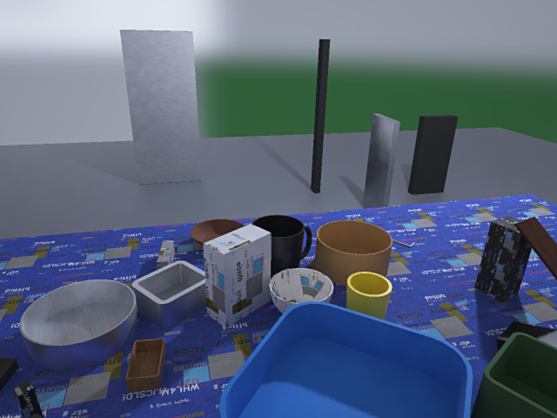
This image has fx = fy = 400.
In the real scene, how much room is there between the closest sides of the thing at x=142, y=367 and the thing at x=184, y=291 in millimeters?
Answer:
43
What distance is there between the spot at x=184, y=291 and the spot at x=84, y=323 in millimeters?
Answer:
150
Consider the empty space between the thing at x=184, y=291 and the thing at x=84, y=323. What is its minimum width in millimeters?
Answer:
4
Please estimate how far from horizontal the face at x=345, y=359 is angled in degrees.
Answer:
0
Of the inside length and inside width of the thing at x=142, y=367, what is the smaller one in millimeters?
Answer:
35
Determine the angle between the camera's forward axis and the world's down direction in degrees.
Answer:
67
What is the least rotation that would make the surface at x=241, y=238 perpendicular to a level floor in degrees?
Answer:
90
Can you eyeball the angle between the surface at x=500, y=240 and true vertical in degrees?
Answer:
0
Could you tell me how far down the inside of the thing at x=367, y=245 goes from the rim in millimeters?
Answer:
58
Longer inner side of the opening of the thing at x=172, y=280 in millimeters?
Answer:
82
